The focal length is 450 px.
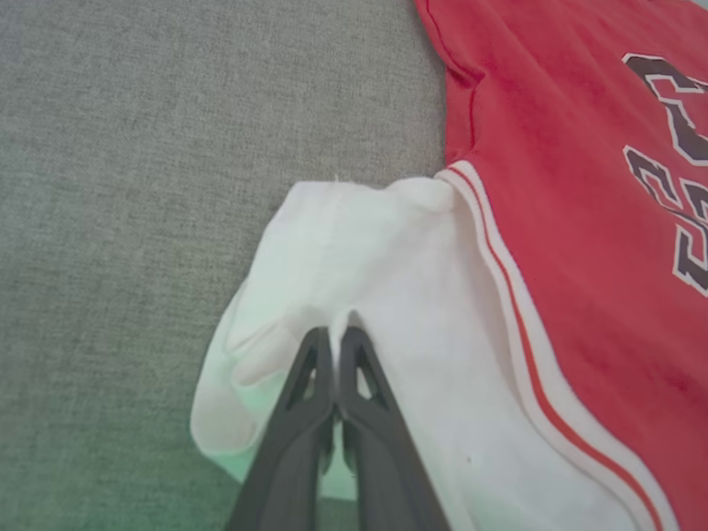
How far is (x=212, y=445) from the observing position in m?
0.10

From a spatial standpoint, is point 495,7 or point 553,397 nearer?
point 553,397

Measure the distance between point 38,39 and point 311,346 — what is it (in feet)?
0.46

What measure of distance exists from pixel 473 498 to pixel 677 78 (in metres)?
0.25

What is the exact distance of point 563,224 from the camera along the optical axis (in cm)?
15.4

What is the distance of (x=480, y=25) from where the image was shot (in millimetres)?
191

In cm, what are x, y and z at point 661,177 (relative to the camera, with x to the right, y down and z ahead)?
(12.7, -3.7, 18.6)

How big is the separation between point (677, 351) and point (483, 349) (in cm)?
6.6

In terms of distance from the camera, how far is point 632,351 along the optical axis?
13.5cm

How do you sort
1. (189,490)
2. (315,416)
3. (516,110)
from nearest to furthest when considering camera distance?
(315,416)
(189,490)
(516,110)

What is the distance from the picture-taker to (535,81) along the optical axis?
179 millimetres

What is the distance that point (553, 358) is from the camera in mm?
128

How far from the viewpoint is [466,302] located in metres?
0.13

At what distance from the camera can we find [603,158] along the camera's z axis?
17.0cm

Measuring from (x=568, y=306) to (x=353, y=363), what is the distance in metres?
0.08

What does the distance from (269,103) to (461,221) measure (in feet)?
0.24

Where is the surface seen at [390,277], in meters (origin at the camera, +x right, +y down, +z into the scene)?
(0.010, 0.003, 0.122)

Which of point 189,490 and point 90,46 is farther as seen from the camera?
point 90,46

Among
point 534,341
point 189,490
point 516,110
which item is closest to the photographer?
point 189,490

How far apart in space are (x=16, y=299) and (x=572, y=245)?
0.16 meters

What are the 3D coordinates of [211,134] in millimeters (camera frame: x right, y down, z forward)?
(-45, -41, 138)

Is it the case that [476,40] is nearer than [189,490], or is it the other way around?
[189,490]

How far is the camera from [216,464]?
0.10 metres
